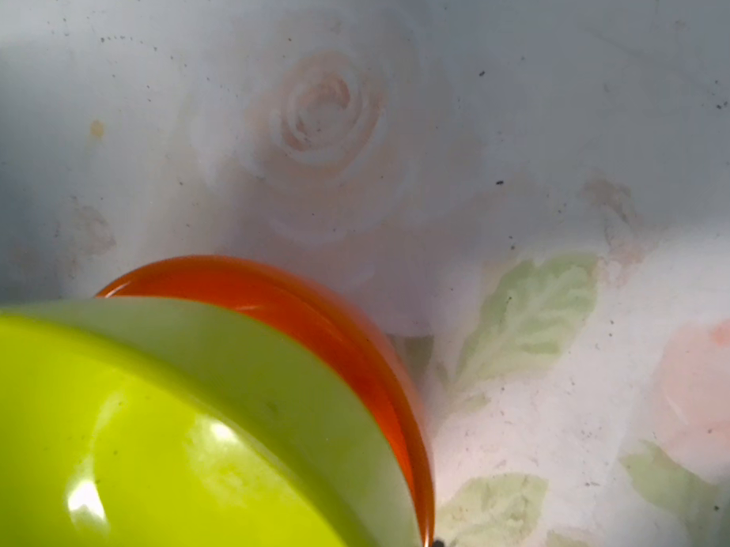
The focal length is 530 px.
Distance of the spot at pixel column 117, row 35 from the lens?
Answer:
20.5 centimetres
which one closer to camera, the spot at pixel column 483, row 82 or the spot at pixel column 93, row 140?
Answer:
The spot at pixel column 483, row 82
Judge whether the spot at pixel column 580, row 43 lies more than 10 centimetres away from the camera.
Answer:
Yes
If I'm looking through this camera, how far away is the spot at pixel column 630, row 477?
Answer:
16.6 centimetres
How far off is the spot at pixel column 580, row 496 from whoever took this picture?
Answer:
17.1 centimetres
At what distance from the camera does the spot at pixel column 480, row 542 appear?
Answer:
18.3 centimetres
